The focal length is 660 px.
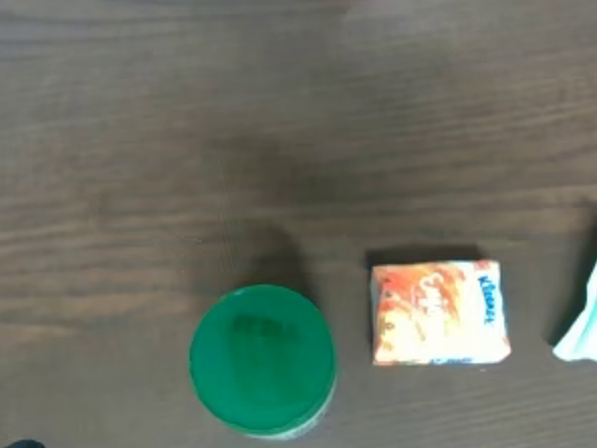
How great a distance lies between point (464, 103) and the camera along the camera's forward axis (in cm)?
42.2

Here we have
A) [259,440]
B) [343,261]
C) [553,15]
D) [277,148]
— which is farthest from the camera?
[553,15]

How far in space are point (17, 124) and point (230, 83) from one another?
0.449 ft

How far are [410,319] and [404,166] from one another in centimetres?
10.8

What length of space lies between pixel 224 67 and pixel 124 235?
0.421 feet

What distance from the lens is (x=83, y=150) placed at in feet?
1.388

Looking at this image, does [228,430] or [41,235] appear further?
[41,235]

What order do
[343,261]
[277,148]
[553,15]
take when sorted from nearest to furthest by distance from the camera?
[343,261] → [277,148] → [553,15]

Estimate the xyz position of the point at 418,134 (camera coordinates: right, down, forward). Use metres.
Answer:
(0.077, -0.057, 0.416)

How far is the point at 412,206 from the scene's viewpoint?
1.309 feet

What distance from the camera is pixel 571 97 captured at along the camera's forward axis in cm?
42.0

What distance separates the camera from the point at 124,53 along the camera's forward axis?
0.446 meters

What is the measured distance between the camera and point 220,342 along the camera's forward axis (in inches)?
11.52

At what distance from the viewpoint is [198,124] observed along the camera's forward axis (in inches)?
16.76

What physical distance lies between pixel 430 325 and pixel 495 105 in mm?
163

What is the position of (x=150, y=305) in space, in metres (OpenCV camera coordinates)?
(-0.085, 0.048, 0.386)

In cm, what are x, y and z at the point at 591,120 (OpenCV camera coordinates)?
(19.1, -6.8, 41.4)

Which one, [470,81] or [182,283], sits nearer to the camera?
[182,283]

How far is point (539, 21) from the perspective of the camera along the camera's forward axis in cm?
44.2

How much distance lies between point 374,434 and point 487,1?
300 mm

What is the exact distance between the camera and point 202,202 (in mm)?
407

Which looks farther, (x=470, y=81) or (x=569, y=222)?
(x=470, y=81)

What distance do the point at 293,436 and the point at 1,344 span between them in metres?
0.174
